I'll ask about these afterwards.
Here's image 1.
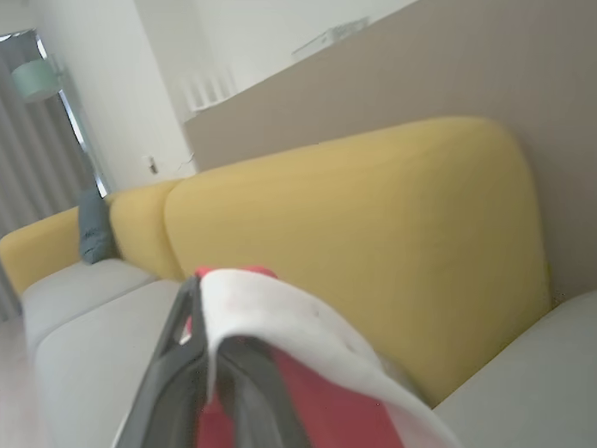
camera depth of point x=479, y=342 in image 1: 0.74 m
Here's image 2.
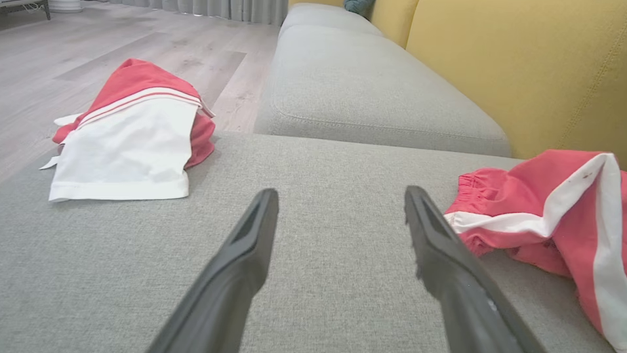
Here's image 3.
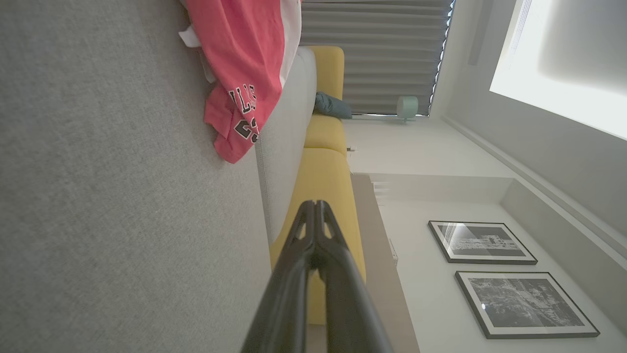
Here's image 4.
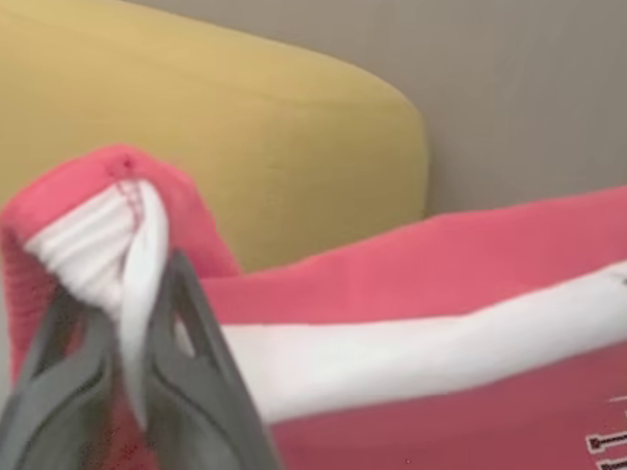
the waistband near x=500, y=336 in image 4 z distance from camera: 0.14 m
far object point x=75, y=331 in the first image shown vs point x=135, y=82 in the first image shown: point x=135, y=82 in the first image shown
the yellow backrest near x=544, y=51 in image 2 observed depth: 0.65 m
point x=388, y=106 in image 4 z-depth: 0.77 m
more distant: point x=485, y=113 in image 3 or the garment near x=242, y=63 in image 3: point x=485, y=113 in image 3
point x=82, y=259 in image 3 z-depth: 0.12 m
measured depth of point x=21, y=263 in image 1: 2.32 m
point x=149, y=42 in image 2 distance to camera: 2.23 m
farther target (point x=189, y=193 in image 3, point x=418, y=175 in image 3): point x=418, y=175 in image 3
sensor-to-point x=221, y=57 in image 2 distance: 2.14 m
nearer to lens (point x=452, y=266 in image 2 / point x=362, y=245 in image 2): point x=452, y=266 in image 2
